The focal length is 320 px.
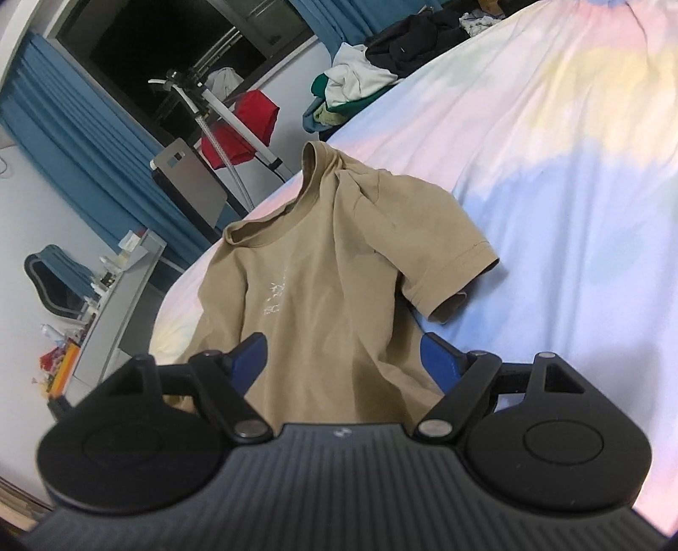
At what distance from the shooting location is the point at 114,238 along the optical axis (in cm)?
173.3

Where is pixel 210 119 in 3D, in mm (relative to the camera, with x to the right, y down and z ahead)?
(-530, -577, 1090)

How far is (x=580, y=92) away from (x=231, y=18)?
1.776m

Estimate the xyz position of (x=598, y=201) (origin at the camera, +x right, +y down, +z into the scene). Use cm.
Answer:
(20.0, -4.9, 18.3)

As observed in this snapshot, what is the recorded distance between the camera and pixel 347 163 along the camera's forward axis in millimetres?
434

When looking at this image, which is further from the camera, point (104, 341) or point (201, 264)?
point (104, 341)

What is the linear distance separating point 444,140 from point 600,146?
7.86 inches

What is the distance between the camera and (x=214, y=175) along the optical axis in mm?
1262

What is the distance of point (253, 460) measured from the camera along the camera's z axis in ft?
0.159

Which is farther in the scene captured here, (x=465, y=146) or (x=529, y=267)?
(x=465, y=146)

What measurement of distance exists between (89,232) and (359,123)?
207.4 cm

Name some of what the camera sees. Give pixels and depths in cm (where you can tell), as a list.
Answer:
- garment steamer stand (223, 112): 98.4 cm
- tan T-shirt (322, 271): 33.0 cm
- white desk (119, 297): 124.7 cm
- red garment (250, 119)
- pastel bedsheet (572, 140): 23.0 cm

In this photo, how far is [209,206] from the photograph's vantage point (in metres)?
1.114

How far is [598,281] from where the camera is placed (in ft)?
0.517

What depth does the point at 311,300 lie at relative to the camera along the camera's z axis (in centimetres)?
31.3

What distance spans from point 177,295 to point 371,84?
0.946 meters

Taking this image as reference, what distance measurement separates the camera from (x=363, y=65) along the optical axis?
1035 mm
